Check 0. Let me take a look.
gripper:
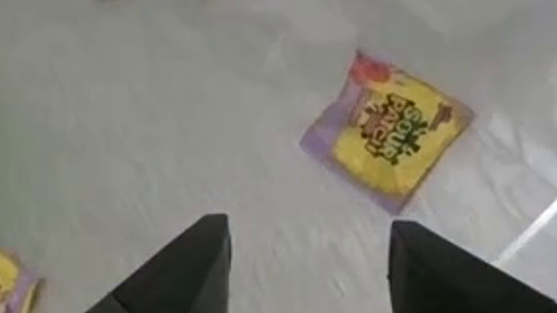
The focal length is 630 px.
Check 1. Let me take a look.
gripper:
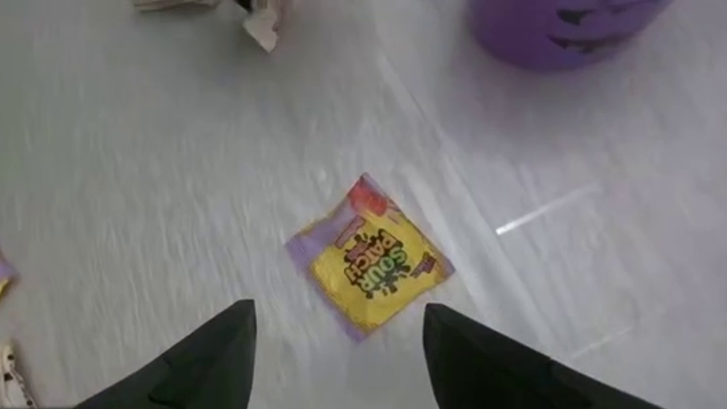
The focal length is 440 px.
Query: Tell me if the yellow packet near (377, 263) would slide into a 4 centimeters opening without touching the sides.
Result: no
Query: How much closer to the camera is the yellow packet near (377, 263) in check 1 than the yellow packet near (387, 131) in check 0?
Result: 10.9 centimeters
